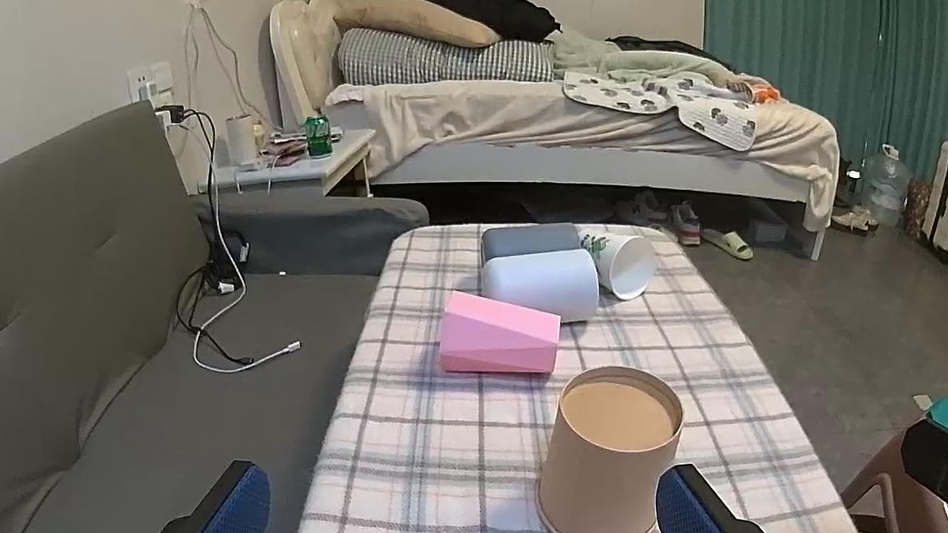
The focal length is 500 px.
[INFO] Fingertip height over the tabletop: 176 mm
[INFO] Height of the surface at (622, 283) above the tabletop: 15 mm
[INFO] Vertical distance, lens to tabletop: 277 mm
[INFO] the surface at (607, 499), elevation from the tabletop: 48 mm
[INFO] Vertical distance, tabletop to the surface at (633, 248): 58 mm
